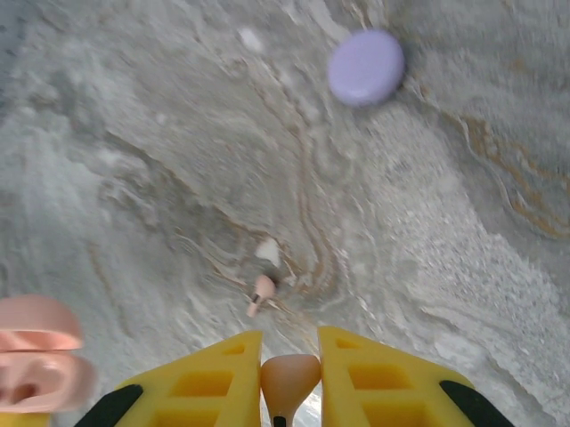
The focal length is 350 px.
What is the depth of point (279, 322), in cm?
24.3
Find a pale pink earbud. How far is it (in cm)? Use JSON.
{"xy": [264, 293], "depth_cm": 23.9}
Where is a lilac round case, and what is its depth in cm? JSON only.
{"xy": [367, 64], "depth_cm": 21.6}
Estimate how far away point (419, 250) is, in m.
0.205
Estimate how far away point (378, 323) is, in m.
0.210
